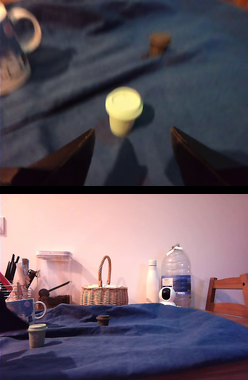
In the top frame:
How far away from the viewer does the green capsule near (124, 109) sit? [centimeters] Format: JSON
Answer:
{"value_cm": 16.1}
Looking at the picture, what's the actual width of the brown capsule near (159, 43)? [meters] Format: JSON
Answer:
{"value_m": 0.028}
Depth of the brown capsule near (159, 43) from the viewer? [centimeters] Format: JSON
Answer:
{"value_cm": 26.7}
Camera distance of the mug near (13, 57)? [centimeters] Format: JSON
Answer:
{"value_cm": 20.2}
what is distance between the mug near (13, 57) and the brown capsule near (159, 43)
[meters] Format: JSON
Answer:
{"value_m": 0.195}
